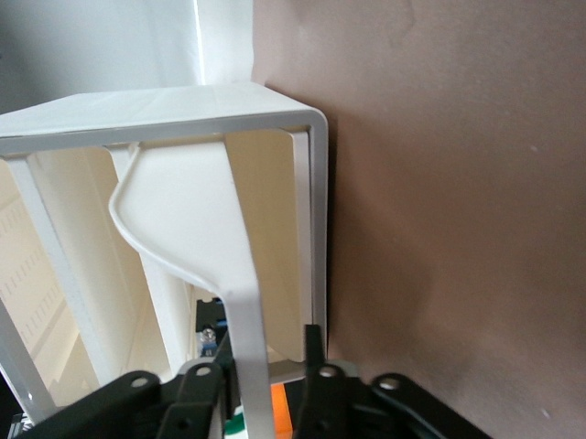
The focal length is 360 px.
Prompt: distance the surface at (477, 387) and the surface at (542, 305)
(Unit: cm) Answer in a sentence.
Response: The vector from the surface at (477, 387) to the surface at (542, 305) has a length of 5.4 cm.

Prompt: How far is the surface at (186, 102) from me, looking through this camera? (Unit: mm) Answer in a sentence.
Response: The estimated depth of the surface at (186, 102) from the camera is 338 mm.

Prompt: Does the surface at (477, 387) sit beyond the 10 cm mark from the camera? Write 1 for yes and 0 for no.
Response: 1

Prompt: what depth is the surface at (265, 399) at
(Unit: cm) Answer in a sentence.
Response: The estimated depth of the surface at (265, 399) from the camera is 13.3 cm.

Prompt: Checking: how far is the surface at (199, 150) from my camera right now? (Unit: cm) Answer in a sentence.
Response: The range from the camera to the surface at (199, 150) is 24.9 cm.

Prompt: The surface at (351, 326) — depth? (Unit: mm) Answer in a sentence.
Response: The camera is separated from the surface at (351, 326) by 296 mm.

